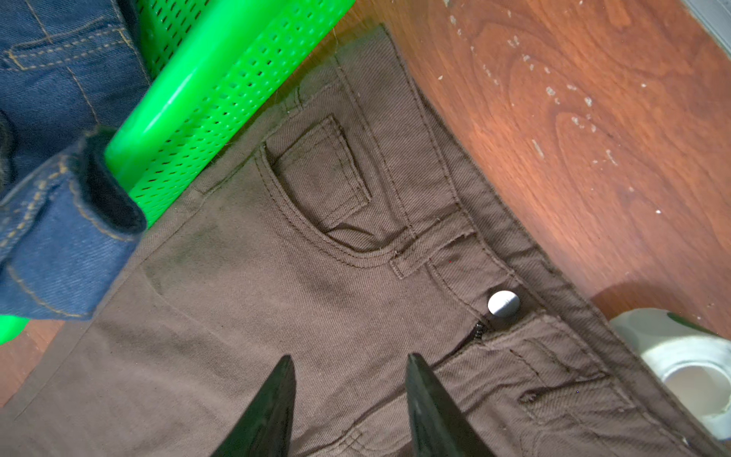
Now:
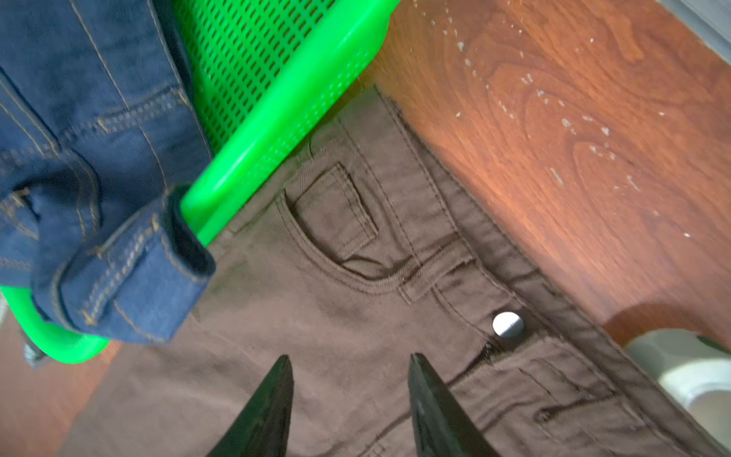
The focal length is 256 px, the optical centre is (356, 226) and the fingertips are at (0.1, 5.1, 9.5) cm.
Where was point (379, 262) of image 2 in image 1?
[370, 233]
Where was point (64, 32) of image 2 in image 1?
out of view
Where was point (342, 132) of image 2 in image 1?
[340, 76]
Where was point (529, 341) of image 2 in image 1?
[526, 320]
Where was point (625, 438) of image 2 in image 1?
[612, 421]
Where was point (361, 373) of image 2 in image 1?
[343, 355]
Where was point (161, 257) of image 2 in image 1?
[68, 208]
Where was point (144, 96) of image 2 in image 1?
[72, 29]
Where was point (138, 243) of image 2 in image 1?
[39, 192]
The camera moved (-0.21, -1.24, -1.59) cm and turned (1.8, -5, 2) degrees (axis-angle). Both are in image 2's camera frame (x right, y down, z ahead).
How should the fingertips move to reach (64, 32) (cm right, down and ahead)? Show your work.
In image 1: out of view, so can't triangulate
Depth ≈ 15.2 cm
Right of the camera ≈ -17.4 cm
Down from the camera ≈ -10.8 cm
From the fingertips = (right, down, depth) - fingertips = (-17.4, -10.8, 15.2) - (0.1, 5.1, 9.5) = (-17.5, -15.9, 5.7) cm
Between the fingers? no
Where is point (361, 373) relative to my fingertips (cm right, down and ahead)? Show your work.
In image 1: (343, 355)
Lens distortion: small
With the camera's turn undone = (343, 355) rotated by (-1.8, 5, -2) degrees = (370, 365)
Shift in x = 370 - 361 = 9 px, too small to triangulate
Depth ≈ 21.0 cm
Right of the camera ≈ 0.4 cm
Down from the camera ≈ 11.3 cm
From the fingertips = (right, down, depth) - fingertips = (0.4, 11.3, 21.0) - (0.1, 5.1, 9.5) = (0.3, 6.2, 11.5) cm
Between the fingers? no
